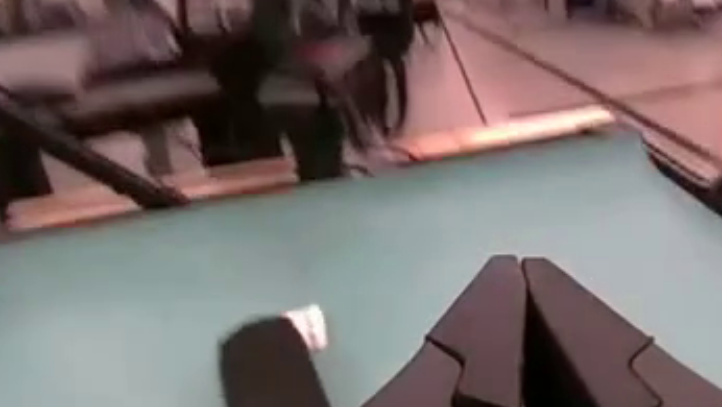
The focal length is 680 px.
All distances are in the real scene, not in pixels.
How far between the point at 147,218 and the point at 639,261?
20.36 inches

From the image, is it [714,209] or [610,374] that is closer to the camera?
[610,374]

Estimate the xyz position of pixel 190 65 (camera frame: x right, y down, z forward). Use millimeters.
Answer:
(-276, -229, 1152)

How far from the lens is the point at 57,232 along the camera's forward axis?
0.767 meters

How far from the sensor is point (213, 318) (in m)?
0.603

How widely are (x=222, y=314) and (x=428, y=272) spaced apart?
0.184 metres

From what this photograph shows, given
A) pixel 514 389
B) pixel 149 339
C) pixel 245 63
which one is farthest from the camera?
pixel 245 63

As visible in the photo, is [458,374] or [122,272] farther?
[122,272]

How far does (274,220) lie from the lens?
73.5cm

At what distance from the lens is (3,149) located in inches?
38.48

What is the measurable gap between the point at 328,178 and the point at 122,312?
259 millimetres

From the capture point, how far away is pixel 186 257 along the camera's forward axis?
691 mm

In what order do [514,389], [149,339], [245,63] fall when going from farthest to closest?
[245,63] > [149,339] > [514,389]

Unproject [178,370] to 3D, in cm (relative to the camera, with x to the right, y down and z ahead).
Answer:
(-13.8, 12.9, 55.3)

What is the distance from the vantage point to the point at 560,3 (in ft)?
15.125

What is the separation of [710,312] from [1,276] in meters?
0.651

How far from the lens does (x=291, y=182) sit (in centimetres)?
80.7

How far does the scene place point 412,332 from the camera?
1.810 feet

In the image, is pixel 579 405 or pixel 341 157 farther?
pixel 341 157

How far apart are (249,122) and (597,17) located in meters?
4.159

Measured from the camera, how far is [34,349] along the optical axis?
602mm

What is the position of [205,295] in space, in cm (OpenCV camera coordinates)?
(-13.6, 8.2, 63.5)
